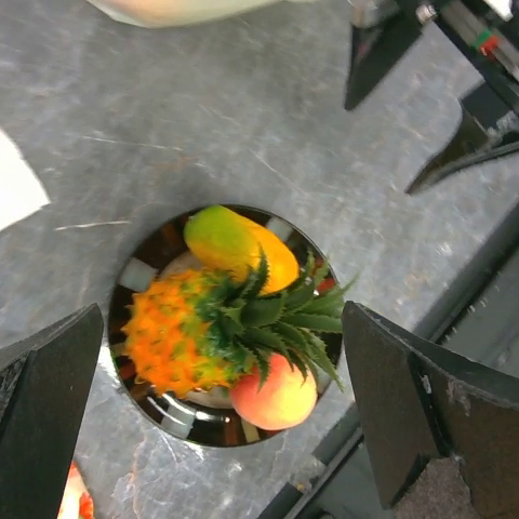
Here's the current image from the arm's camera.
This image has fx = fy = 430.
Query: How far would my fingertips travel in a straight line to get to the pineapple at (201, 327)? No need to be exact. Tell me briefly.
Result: 150 mm from the fingertips.
